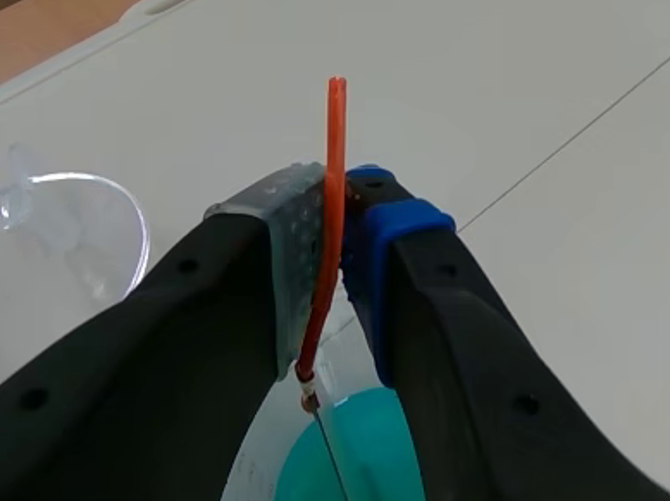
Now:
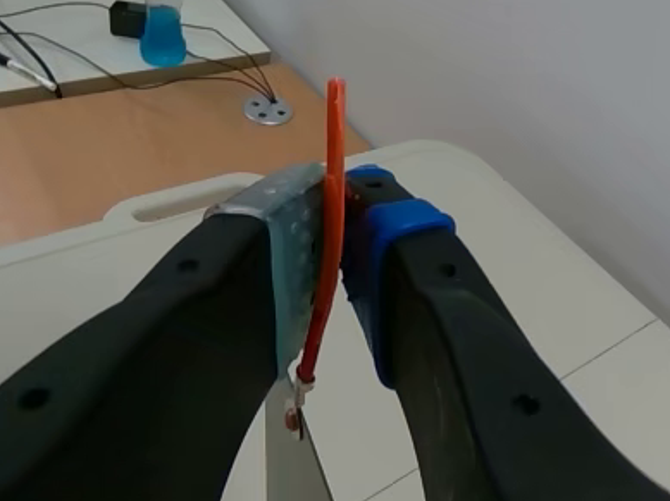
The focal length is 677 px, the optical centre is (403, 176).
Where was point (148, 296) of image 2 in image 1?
on the gripper
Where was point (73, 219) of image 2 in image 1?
hidden
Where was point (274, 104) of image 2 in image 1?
out of view
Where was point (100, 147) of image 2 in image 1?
[133, 3]
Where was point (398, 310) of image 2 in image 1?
on the gripper
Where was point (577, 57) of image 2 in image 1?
out of view
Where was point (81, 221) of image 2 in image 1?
hidden
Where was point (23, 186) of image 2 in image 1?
hidden
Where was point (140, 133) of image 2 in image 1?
out of view
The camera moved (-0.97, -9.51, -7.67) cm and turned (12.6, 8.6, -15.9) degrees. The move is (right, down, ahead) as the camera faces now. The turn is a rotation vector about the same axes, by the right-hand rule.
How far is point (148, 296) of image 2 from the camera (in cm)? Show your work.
Match in image 1: it moves with the camera, so can't triangulate
Depth ≈ 8.1 cm
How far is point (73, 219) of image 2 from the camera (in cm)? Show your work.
Match in image 1: hidden, so can't triangulate
Depth ≈ 76.7 cm
